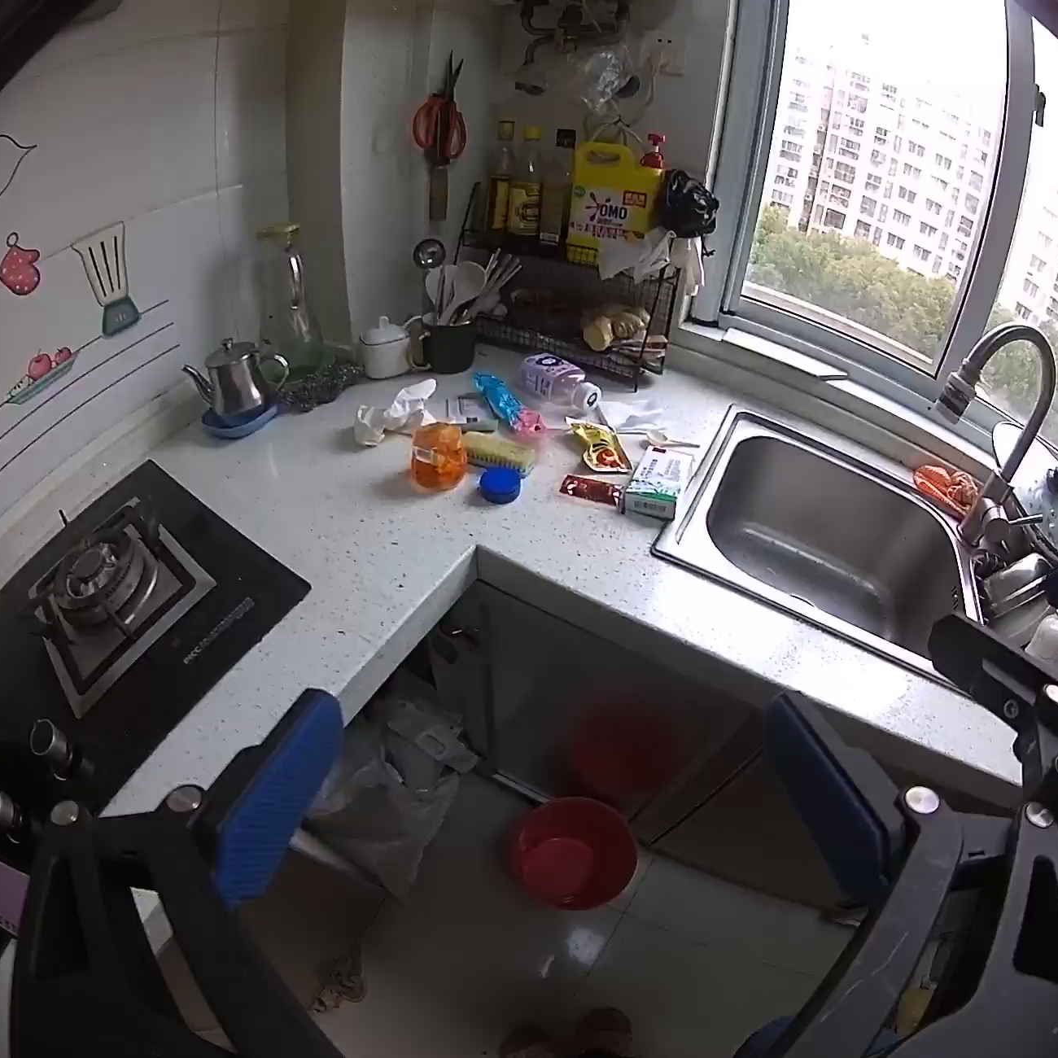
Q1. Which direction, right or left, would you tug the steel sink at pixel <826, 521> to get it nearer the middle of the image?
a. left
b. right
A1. a

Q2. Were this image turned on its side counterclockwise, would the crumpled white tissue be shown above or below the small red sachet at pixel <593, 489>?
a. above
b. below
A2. b

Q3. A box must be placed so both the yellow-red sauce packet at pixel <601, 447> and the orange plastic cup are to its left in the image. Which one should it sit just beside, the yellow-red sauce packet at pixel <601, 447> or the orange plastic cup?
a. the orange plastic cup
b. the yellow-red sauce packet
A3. b

